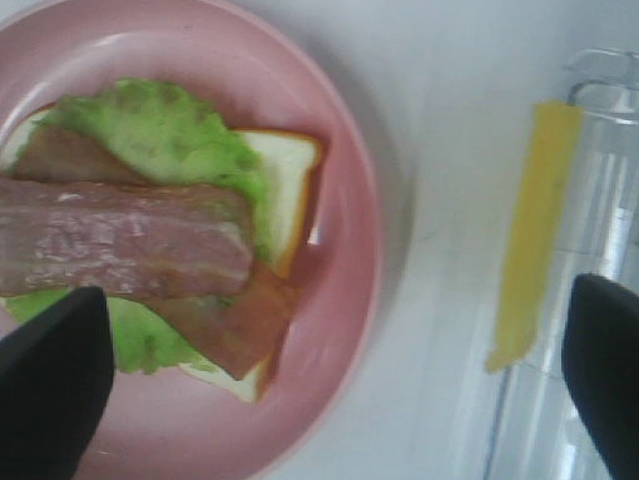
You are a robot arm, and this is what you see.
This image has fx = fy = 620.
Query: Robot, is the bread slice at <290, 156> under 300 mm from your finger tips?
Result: Yes
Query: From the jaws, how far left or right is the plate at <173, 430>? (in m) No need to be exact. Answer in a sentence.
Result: Lining my fingers up with the plate at <173, 430> takes a sideways move of 0.06 m to the left.
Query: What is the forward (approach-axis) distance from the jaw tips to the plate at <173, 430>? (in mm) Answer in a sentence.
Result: Moving straight along its axis, the tool tip reaches the level of the plate at <173, 430> after 112 mm.
